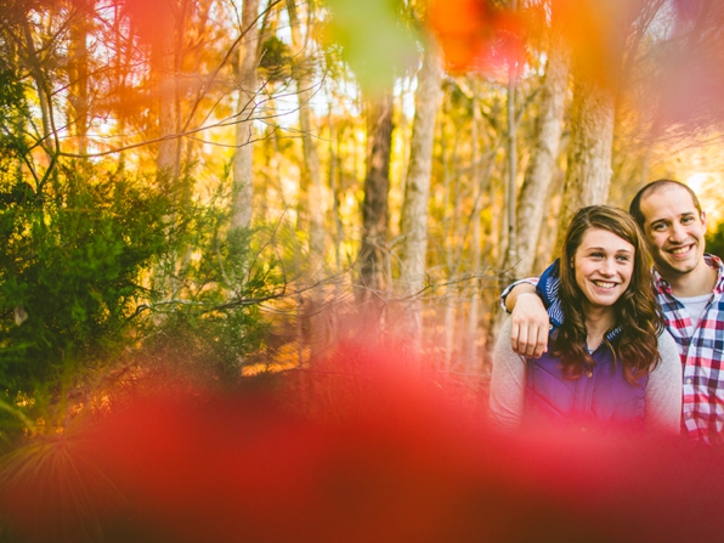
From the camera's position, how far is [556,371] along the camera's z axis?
1.62 metres

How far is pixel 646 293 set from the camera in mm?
1601

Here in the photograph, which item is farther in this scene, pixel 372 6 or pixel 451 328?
pixel 451 328

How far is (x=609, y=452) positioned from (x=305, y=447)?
1051mm

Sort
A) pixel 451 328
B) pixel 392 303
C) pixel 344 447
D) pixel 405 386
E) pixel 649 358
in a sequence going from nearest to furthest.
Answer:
pixel 649 358 < pixel 344 447 < pixel 405 386 < pixel 392 303 < pixel 451 328

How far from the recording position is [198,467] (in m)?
1.87

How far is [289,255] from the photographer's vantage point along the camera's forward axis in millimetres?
3468

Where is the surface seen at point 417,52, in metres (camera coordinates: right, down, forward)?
(0.44, -1.72, 4.07)

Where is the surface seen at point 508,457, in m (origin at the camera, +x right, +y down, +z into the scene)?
(0.47, 0.60, 1.67)

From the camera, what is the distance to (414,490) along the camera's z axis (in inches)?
69.2

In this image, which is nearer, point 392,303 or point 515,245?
point 392,303

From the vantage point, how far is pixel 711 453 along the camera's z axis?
5.28 ft

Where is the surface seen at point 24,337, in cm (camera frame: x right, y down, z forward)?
(-110, 21, 174)

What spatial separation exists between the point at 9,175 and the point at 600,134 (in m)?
2.80

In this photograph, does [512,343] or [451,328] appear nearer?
[512,343]

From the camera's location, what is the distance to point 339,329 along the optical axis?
120 inches

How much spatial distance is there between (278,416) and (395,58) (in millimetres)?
2490

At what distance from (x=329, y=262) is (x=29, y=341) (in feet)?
7.23

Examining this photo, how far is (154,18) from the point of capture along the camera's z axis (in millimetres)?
2240

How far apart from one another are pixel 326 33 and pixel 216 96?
70 centimetres

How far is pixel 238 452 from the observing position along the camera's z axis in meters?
1.94

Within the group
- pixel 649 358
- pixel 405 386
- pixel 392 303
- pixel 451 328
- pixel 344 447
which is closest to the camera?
pixel 649 358

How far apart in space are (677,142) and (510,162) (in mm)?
1878
